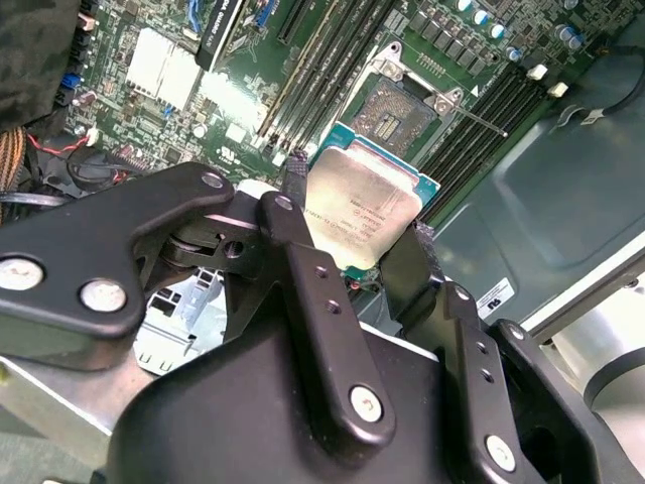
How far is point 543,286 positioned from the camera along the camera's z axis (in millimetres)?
218

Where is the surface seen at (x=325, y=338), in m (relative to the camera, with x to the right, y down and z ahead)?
(0.001, 0.017, 0.070)

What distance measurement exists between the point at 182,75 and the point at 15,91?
0.328 ft

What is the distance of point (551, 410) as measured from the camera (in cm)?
9.2

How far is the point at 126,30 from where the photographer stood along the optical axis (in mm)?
275

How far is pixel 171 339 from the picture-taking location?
33.1 centimetres

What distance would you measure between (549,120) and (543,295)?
5.76 inches

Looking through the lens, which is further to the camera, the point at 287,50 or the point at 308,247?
the point at 287,50

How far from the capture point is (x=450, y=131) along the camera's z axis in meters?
0.302

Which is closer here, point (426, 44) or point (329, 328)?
point (329, 328)

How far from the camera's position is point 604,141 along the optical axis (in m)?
0.235

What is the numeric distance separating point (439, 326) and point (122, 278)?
7.9 cm

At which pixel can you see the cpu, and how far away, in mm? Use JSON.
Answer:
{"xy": [370, 200], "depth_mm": 144}

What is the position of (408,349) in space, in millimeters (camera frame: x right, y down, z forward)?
(20, 25, 92)

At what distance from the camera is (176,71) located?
0.281 meters

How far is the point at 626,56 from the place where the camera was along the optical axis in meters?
0.245

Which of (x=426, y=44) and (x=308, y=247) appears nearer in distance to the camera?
(x=308, y=247)

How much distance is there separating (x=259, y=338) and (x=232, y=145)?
0.269 m
